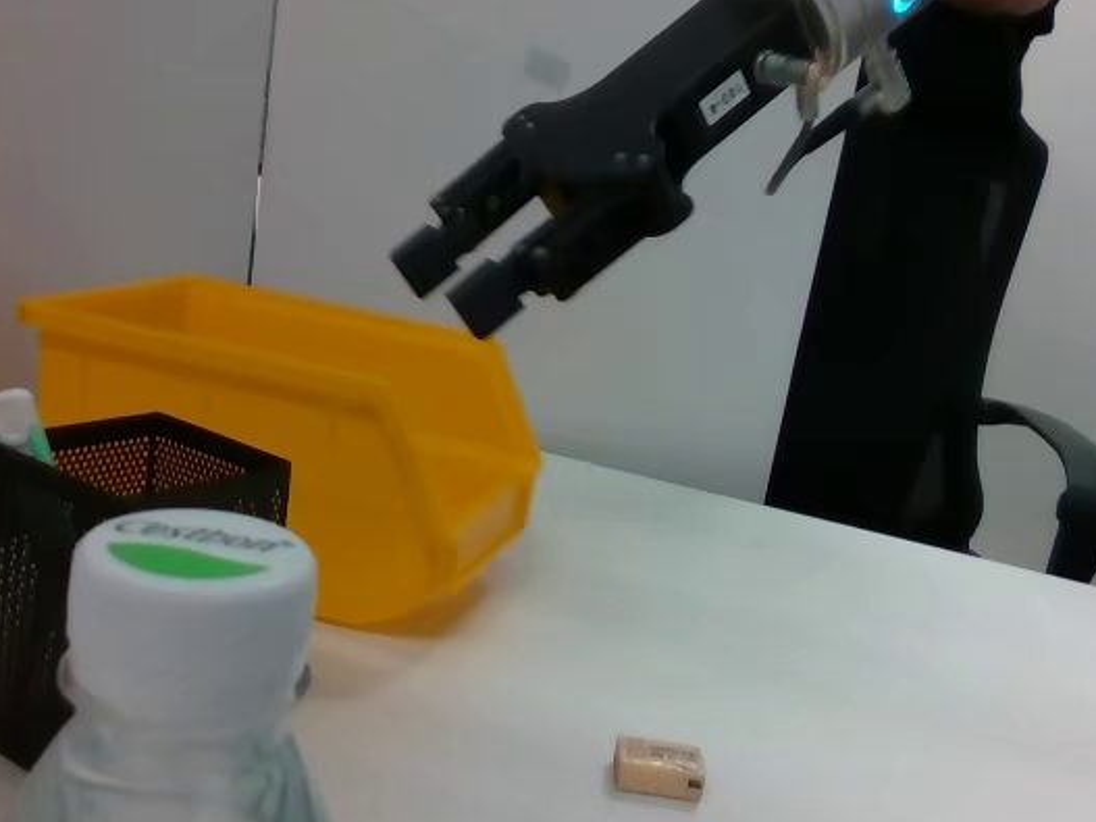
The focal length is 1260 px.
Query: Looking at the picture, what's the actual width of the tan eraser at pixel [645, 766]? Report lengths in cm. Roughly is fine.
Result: ~2 cm
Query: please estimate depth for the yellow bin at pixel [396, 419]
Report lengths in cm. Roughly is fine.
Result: ~52 cm
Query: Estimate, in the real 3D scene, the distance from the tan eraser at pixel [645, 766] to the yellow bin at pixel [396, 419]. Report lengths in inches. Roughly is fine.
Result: ~7 in
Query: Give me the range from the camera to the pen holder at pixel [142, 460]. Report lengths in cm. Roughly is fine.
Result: ~47 cm
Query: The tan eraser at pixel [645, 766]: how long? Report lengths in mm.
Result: ~33 mm
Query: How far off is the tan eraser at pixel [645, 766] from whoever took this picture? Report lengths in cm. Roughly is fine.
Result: ~46 cm
